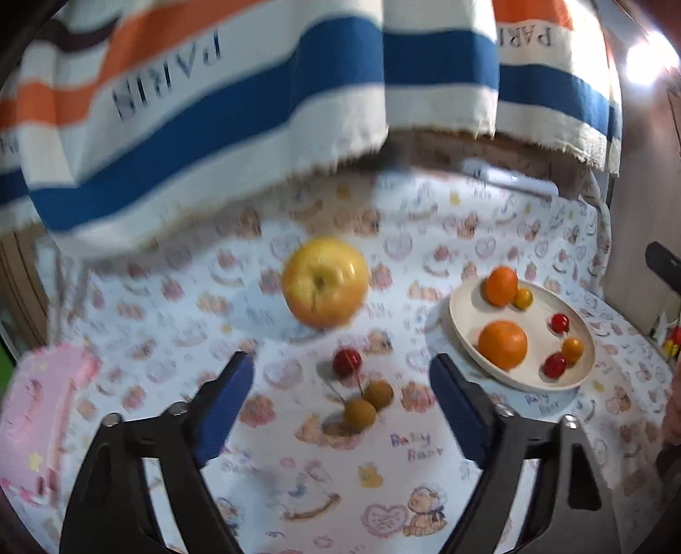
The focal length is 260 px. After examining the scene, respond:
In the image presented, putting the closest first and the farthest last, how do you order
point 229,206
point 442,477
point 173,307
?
1. point 442,477
2. point 229,206
3. point 173,307

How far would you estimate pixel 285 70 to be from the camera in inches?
6.08

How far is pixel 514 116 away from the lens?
0.25 m

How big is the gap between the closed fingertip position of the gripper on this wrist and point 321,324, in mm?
119

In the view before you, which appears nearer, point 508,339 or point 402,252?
point 508,339

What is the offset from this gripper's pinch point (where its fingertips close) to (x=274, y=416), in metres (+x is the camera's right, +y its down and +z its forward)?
(-0.051, 0.070, 0.053)

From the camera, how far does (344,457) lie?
6.09 inches

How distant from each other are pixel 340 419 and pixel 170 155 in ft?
0.88

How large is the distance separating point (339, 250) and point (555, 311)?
299 millimetres

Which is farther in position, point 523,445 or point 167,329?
point 167,329

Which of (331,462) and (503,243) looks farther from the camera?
(503,243)

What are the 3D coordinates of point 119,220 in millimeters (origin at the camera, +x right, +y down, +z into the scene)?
(-219, -63, 187)

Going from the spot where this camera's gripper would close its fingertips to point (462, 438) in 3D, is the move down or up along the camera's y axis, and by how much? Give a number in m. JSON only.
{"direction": "down", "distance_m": 0.020}

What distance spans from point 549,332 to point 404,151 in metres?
0.29

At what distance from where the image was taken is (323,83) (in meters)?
0.14

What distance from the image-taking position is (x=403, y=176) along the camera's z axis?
0.27 m

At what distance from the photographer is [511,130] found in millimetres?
266

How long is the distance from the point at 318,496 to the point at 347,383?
0.10m

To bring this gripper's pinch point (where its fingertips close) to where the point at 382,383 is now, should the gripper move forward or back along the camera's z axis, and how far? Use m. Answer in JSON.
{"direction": "forward", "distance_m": 0.059}

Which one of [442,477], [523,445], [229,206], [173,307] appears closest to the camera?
[523,445]

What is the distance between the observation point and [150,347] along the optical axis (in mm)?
239

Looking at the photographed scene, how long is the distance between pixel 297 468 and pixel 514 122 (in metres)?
0.46

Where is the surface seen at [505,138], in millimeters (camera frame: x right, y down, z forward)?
(320, -281, 370)

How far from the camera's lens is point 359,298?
0.25 metres

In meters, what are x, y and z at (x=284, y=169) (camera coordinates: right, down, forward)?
(-0.044, -0.092, 0.193)

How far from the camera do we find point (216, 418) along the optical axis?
0.226 feet

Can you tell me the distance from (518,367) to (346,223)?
240mm
